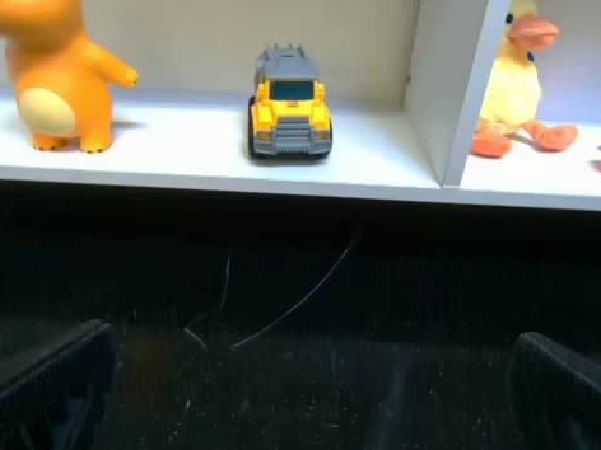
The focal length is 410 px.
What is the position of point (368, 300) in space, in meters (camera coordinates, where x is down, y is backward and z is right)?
(0.059, -0.320, 0.052)

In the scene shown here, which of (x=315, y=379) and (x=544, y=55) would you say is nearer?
(x=315, y=379)

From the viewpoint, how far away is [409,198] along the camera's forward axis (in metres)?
0.300

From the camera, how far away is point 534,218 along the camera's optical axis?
42.6 cm

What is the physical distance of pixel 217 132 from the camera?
0.362 metres

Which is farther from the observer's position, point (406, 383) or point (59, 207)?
point (59, 207)

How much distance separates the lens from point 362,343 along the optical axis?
285 mm

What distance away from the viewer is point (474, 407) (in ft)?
0.812

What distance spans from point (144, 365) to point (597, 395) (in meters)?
0.253

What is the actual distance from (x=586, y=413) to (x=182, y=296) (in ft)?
0.928

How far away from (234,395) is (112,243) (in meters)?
0.200

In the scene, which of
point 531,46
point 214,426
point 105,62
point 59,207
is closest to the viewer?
point 214,426

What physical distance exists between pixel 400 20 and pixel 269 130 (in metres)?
0.207

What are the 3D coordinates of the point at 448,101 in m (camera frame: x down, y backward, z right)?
(-0.086, -0.289, 0.103)

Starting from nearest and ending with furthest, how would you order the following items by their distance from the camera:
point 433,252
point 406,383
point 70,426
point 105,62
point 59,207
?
point 70,426
point 406,383
point 105,62
point 433,252
point 59,207

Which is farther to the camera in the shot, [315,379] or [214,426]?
[315,379]

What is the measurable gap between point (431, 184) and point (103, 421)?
0.258m

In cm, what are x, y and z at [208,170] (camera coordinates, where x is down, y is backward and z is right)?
(-4.0, -30.1, -6.8)

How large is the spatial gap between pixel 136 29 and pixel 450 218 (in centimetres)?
37.5

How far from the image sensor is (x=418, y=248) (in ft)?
1.241

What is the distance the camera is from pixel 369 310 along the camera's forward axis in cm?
31.2

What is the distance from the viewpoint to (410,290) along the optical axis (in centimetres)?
33.2

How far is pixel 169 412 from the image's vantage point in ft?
0.778
